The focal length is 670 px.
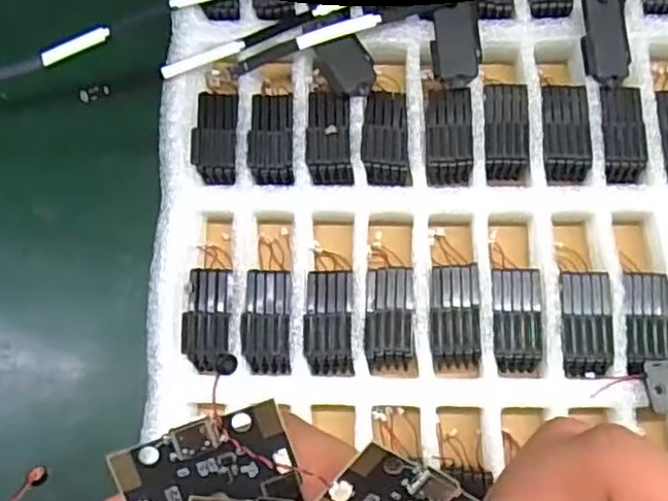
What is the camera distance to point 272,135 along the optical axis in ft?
0.951

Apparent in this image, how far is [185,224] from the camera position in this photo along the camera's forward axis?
282 mm

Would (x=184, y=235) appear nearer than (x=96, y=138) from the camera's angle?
Yes

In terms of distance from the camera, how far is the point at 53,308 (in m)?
0.334

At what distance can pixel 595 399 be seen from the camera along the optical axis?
25.4 centimetres

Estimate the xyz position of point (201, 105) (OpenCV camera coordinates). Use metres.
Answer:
(-0.058, -0.064, 0.298)

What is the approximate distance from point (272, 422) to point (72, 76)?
0.296 meters

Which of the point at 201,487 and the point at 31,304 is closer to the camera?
the point at 201,487

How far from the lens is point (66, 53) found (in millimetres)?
321

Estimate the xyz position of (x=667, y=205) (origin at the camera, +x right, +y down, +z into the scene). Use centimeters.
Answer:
(13.7, -1.8, 27.4)

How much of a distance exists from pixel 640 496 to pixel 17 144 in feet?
1.104

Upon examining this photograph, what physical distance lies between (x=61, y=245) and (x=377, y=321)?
0.176 metres

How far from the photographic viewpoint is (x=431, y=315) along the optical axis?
267mm

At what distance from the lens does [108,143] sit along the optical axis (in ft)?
1.171

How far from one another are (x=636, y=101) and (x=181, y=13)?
204 millimetres

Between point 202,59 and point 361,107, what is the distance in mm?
75

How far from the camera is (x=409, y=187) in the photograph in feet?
0.925

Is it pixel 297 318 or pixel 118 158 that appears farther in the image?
pixel 118 158

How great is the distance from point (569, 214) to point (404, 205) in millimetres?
68

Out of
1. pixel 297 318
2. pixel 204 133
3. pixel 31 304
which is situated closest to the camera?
pixel 297 318

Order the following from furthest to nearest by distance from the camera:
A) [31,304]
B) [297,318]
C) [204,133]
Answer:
[31,304], [204,133], [297,318]

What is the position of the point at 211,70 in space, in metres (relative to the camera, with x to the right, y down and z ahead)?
(-0.055, -0.081, 0.302)

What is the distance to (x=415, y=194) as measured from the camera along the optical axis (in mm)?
281
